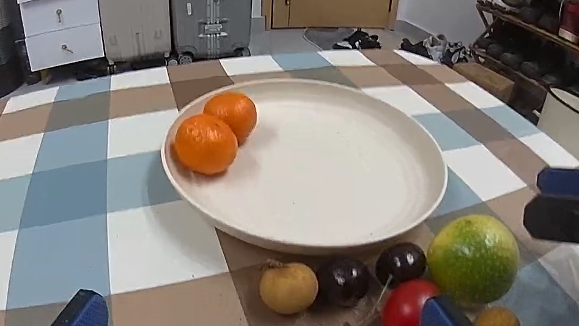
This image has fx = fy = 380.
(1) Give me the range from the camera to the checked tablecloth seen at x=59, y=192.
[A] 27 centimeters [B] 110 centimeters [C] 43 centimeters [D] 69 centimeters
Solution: [A]
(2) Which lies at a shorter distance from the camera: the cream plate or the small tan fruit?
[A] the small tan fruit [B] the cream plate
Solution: [A]
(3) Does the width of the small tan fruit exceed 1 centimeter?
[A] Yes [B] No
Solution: [A]
